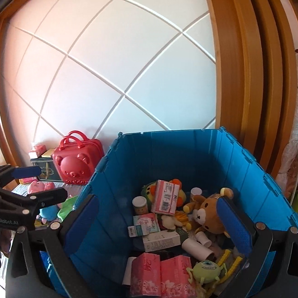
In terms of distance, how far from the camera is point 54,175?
757mm

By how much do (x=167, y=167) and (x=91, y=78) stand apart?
0.579 m

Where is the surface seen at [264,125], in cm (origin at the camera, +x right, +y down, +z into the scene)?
(56.8, -12.4, 51.7)

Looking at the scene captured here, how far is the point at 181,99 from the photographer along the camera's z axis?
25.48 inches

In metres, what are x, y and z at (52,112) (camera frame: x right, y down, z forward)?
(-0.601, -0.234, 0.703)

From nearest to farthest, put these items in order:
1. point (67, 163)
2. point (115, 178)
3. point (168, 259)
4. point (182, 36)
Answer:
point (168, 259) → point (115, 178) → point (182, 36) → point (67, 163)

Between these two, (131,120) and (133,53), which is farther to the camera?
(131,120)

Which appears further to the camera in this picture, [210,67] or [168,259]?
[210,67]

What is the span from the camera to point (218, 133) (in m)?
0.501

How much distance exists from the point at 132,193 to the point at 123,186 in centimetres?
8.1

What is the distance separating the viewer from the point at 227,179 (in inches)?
16.19

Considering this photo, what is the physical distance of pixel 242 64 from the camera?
430 millimetres

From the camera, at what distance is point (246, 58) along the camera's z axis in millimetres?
402

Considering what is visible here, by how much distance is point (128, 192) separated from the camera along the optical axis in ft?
1.573

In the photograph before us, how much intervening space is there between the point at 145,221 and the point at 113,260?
202 millimetres

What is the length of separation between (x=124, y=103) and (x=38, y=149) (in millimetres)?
665

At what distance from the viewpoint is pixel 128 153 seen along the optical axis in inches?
21.35
